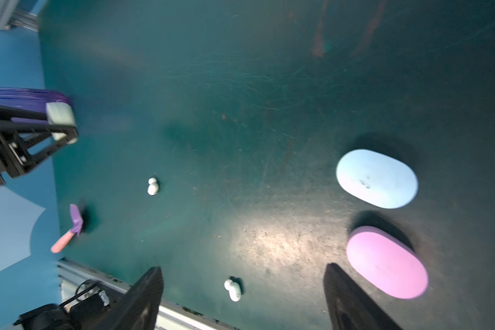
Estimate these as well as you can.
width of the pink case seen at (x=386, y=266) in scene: 4 cm
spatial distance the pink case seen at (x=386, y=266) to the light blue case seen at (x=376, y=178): 7 cm
